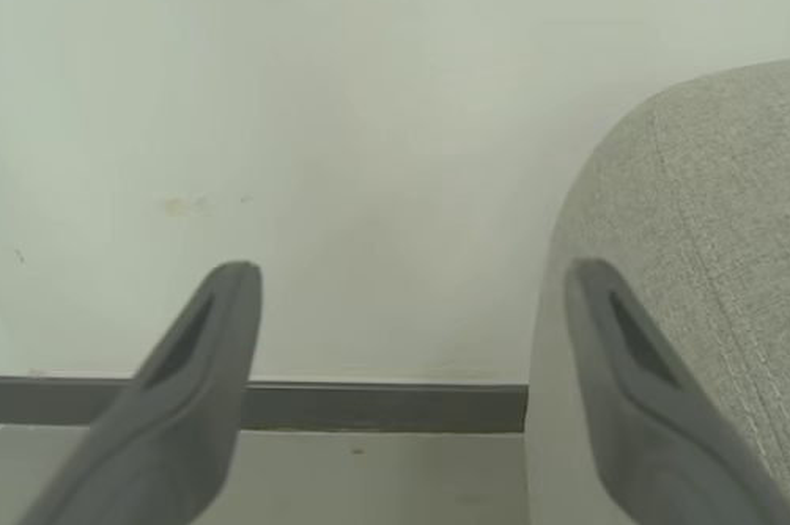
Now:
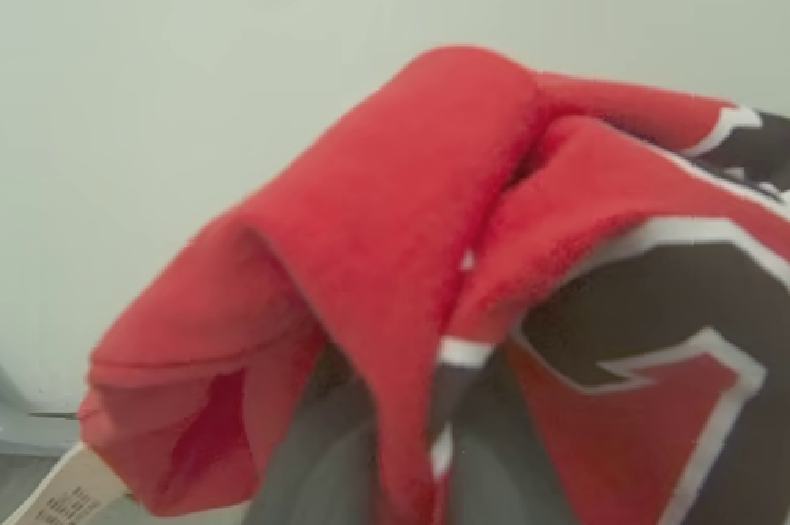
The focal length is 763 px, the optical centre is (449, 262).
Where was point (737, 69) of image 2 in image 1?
out of view
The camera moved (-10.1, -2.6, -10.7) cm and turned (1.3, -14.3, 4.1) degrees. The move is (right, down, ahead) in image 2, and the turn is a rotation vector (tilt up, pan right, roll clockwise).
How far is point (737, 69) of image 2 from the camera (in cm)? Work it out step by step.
Same point in image 1: out of view, so can't triangulate
Depth ≈ 49.4 cm
